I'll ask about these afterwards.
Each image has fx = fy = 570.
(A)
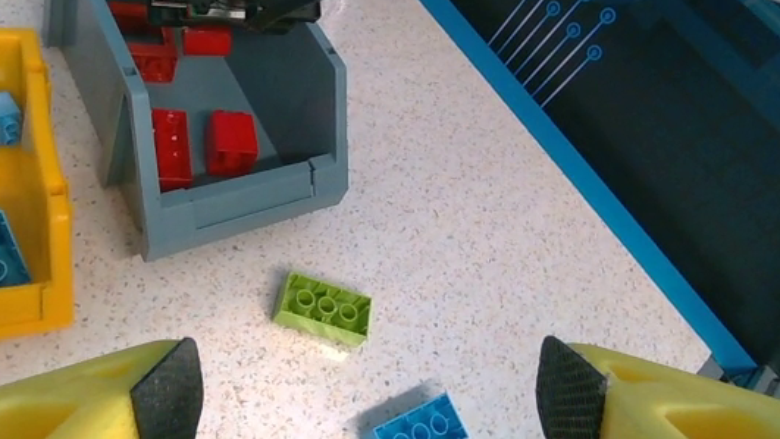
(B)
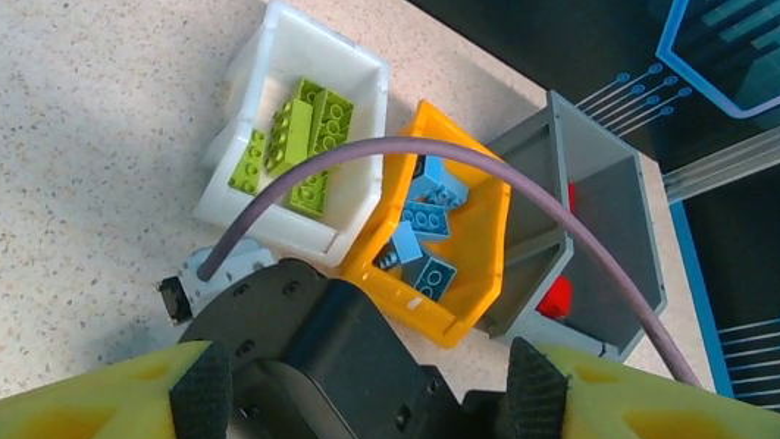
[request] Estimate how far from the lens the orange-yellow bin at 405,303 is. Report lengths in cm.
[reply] approx. 46.1 centimeters
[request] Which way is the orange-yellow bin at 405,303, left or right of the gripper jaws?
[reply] right
